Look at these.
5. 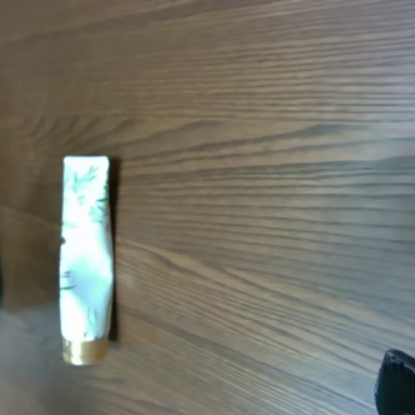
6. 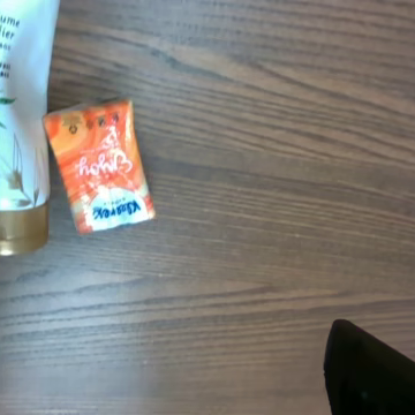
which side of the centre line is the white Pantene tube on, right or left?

left

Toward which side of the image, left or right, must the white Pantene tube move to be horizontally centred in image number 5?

right

